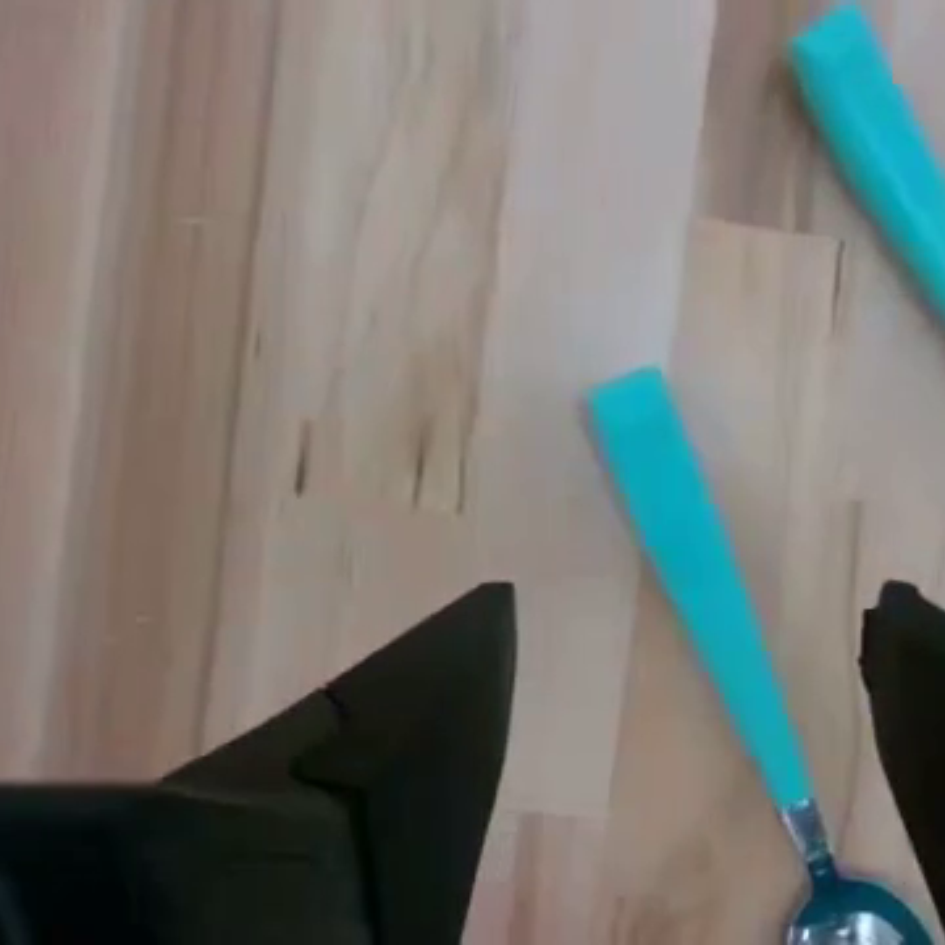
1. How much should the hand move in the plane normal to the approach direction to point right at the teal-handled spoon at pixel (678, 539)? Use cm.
0.8 to the right / 2.8 down
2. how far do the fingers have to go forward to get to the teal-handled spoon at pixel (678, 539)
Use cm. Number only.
8.5
